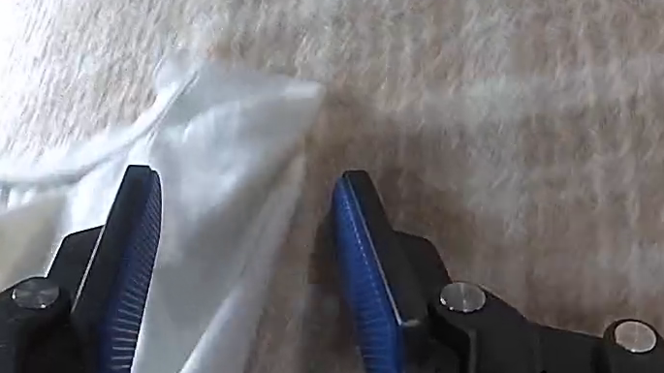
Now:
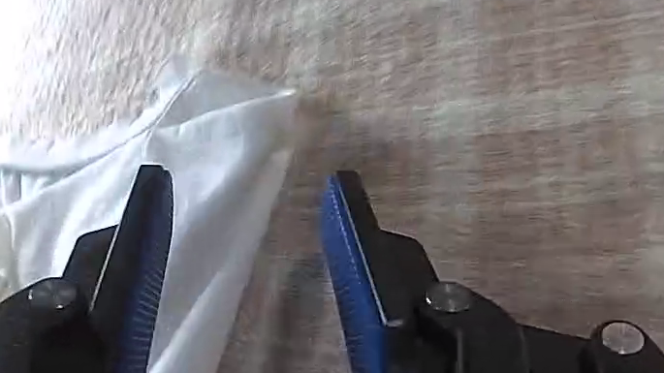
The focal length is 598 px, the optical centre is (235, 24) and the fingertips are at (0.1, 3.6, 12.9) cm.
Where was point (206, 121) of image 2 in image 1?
[212, 120]
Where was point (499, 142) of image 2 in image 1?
[543, 125]
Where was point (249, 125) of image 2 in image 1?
[259, 122]
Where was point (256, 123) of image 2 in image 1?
[267, 119]
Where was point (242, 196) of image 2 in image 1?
[258, 197]
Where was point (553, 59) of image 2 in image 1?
[592, 32]
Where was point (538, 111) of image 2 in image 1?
[582, 89]
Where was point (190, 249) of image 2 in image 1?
[199, 264]
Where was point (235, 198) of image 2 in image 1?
[249, 200]
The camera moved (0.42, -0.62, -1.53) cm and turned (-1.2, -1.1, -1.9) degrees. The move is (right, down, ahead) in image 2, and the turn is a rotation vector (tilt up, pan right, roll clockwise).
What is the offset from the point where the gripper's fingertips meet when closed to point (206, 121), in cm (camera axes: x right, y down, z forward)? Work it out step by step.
Same point in image 1: (212, 120)
Lens distortion: small
Corrected for the turn = (212, 120) rotated by (1.2, 1.1, 1.9) degrees = (221, 107)
Shift in x = 221 − 206 = 15 px
Pixels from centre = 221 − 235 = -14 px
Depth = (focal length × move right − pixels from centre × move ahead) ÷ shift = (598 × 0.42 − (-14) × (-1.53)) ÷ 15 = (251.16 − 21.42) ÷ 15 = 229.74 ÷ 15 = 15.3 cm
Right of the camera = (x − centre x) × depth ÷ focal length = (206 − 235) × 15.3 ÷ 598 = -0.7 cm
Down from the camera = (y − centre y) × depth ÷ focal length = (121 − 24) × 15.3 ÷ 598 = 2.5 cm
Offset = (right, down, depth) − fingertips = (-0.7, 2.5, 15.3) − (0.1, 3.6, 12.9) = (-0.8, -1.1, 2.4) cm
Between the fingers? no
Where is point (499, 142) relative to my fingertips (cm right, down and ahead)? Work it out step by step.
Same point in image 1: (543, 125)
Lens distortion: too large to triangulate
Depth ≈ 11.8 cm
Right of the camera ≈ 5.7 cm
Down from the camera ≈ 2.5 cm
Offset = (right, down, depth) − fingertips = (5.7, 2.5, 11.8) − (0.1, 3.6, 12.9) = (5.6, -1.1, -1.1) cm
Between the fingers? no
